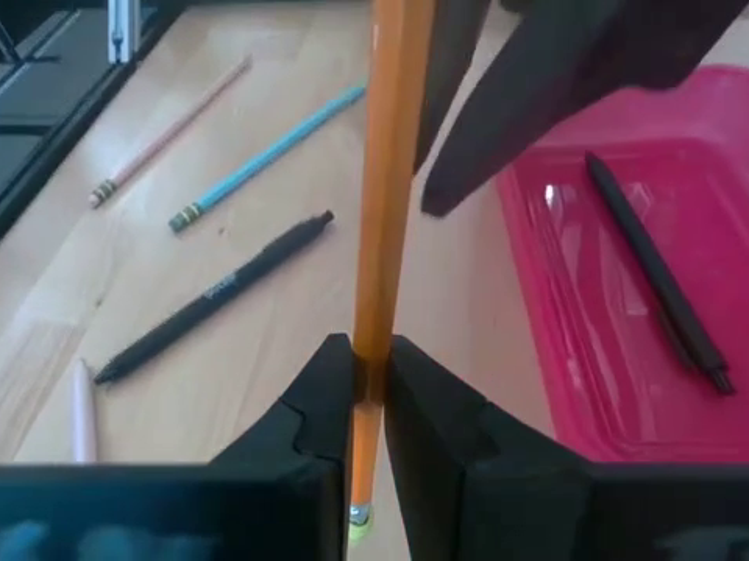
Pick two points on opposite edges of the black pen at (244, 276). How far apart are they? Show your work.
Real size ≈ 14.2 cm
Endpoints: (98, 383), (331, 213)
Size in the image = √((331 - 98)² + (383 - 213)²) = 288 px
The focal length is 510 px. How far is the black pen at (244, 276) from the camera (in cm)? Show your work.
Distance from the camera = focal length × real size / size in the image = 510 × 14.2 / 288 = 25.1 cm
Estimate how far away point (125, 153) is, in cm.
34.7
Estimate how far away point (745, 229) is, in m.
0.242
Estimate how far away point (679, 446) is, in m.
0.183
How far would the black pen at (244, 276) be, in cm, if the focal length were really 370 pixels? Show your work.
Distance from the camera = focal length × real size / size in the image = 370 × 14.2 / 288 = 18.2 cm
